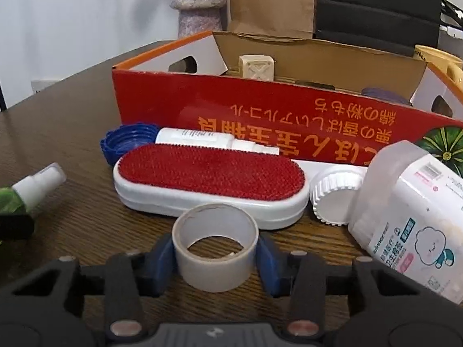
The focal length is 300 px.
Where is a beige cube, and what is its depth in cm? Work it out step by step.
Position in the image: (256, 66)
Edge pixels: (238, 68), (274, 68)
Size in the image = 274 - 238 = 36 px
Physical size ≈ 4.9 cm
Depth = focal length × physical size / size in the image = 300 × 4.9 / 36 = 40.8 cm
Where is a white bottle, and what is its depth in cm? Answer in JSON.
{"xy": [198, 138], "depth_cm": 23.3}
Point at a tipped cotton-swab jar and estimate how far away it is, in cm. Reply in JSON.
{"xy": [430, 224], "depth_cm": 11.1}
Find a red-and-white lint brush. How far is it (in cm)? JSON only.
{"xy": [211, 176], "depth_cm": 19.2}
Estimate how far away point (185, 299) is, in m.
0.149
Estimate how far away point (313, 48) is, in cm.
38.6
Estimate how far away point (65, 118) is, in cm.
35.5
